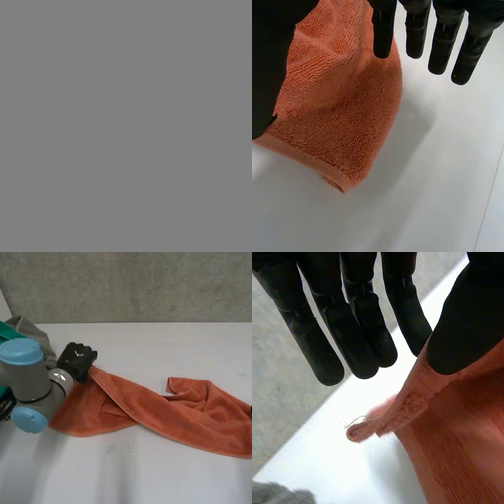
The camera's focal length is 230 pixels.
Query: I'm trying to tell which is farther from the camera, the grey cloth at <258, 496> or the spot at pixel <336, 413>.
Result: the spot at pixel <336, 413>
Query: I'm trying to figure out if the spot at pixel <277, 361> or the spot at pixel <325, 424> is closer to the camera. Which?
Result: the spot at pixel <325, 424>
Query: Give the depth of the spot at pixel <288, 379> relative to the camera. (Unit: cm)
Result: 53.5 cm
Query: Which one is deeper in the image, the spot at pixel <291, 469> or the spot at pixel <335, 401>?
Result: the spot at pixel <335, 401>
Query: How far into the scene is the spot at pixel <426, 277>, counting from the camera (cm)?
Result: 67.6 cm
